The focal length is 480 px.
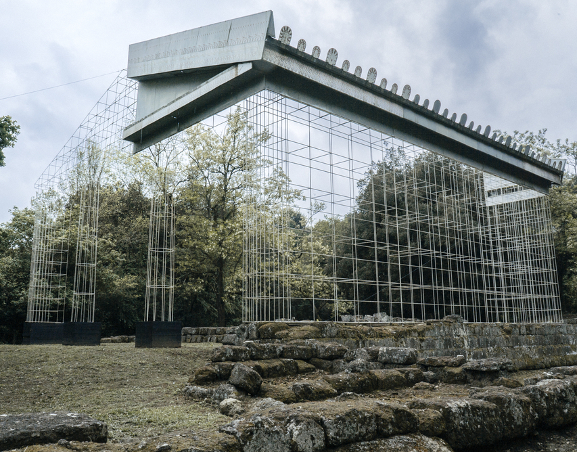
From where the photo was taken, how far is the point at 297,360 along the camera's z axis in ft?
26.2

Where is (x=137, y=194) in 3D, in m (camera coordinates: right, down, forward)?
(-8.31, -1.73, 26.64)

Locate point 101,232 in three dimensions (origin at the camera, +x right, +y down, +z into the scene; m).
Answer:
(-9.62, 0.33, 24.91)

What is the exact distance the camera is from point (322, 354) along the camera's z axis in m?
8.37

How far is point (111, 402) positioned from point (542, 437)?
487cm

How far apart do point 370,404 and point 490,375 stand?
4314 millimetres

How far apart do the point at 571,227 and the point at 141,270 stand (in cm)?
2176

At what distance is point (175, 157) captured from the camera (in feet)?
74.2

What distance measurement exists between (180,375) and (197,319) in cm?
1692

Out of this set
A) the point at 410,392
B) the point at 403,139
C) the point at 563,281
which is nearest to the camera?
the point at 410,392

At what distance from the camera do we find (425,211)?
2522 centimetres

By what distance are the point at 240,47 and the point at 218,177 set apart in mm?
9675

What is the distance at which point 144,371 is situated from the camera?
348 inches

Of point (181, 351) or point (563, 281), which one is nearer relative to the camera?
point (181, 351)

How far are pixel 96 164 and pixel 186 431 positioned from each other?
17.7 meters

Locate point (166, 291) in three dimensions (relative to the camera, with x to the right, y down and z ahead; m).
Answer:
(-5.98, 3.24, 23.73)

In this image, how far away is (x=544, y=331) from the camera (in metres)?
17.8

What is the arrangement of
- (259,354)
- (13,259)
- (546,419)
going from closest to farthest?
1. (546,419)
2. (259,354)
3. (13,259)

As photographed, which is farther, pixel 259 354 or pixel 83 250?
pixel 83 250

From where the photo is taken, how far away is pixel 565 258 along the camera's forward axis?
26.9m

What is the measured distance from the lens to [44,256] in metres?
18.5

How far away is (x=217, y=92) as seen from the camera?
13.5 meters

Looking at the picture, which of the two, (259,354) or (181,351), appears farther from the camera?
(181,351)
